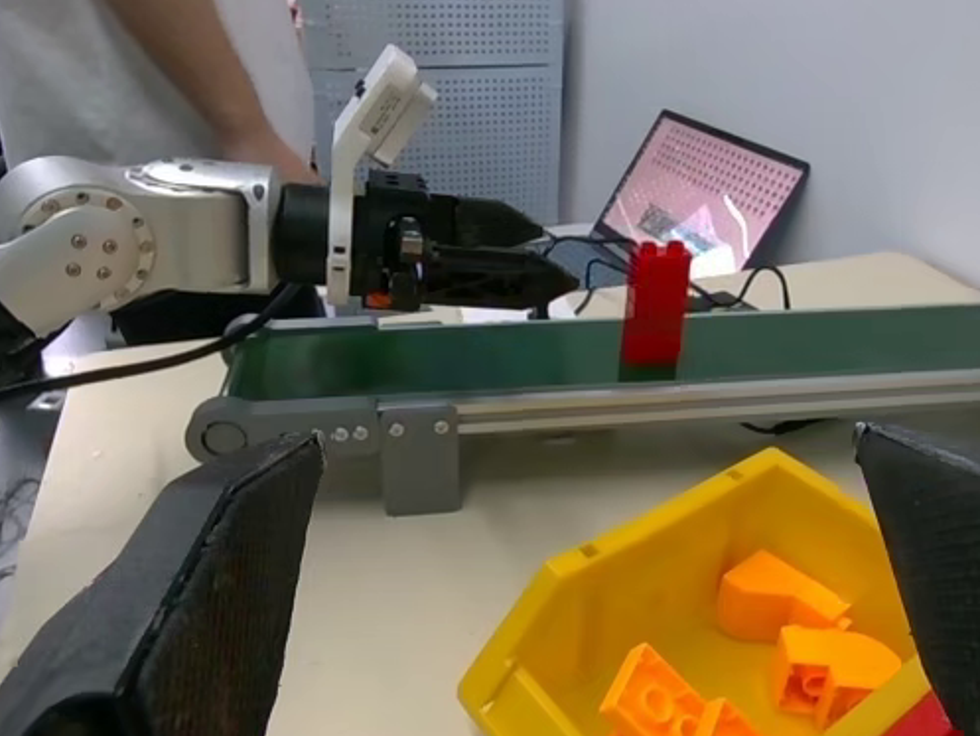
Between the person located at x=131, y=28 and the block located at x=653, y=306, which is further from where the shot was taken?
person
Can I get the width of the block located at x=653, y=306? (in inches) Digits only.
1.3
